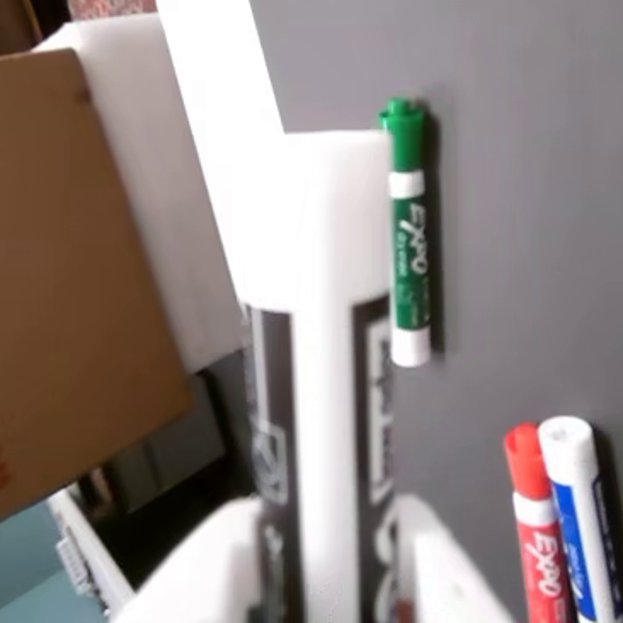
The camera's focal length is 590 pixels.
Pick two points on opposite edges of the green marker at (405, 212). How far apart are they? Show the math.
Real size ~ 12.0 cm
Edges: (401, 99), (411, 366)
Size in pixels = sqrt((411 - 401)**2 + (366 - 99)**2) = 267 px
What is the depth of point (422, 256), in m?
0.25
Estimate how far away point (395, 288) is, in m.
0.26
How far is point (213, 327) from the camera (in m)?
0.71
